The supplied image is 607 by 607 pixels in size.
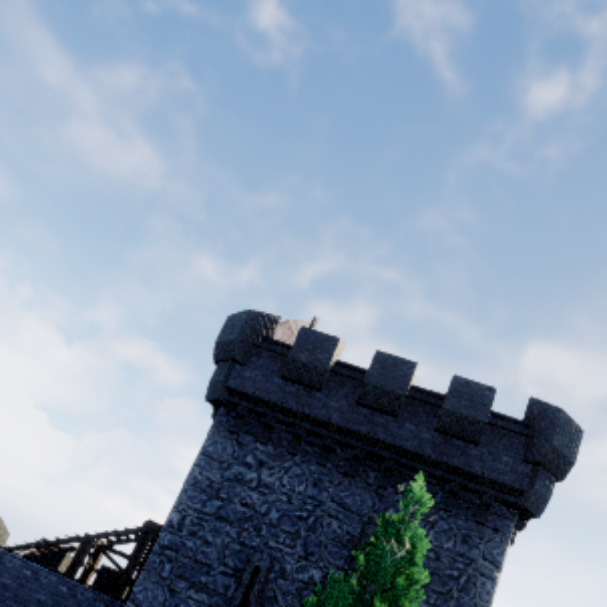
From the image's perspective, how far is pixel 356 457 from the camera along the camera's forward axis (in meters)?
19.3

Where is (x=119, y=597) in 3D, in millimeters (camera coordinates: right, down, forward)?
(-6609, 10593, 21356)

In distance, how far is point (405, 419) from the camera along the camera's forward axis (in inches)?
776

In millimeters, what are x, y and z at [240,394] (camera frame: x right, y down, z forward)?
(-2051, 3060, 20491)

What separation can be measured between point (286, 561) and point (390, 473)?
4148mm

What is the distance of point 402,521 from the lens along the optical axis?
10685 mm

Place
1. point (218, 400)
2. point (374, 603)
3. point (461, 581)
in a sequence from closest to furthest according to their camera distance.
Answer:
1. point (374, 603)
2. point (461, 581)
3. point (218, 400)

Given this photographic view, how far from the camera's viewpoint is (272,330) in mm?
21924

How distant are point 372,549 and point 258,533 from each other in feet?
30.1

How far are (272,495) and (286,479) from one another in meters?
0.67

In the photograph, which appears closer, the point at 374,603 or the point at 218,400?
the point at 374,603

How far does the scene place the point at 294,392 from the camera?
20384 mm

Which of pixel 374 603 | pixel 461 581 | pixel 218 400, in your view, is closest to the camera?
pixel 374 603

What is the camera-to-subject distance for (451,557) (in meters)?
17.8

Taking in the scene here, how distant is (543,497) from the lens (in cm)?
1840

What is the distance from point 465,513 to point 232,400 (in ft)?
26.2

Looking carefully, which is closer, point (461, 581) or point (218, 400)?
point (461, 581)

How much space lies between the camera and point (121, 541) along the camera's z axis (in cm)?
2385

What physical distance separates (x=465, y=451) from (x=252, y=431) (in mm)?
6646

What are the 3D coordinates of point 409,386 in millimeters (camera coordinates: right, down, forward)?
(3234, 2691, 19762)

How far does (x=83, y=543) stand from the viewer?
2247 cm

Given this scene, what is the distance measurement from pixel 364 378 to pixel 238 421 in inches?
168
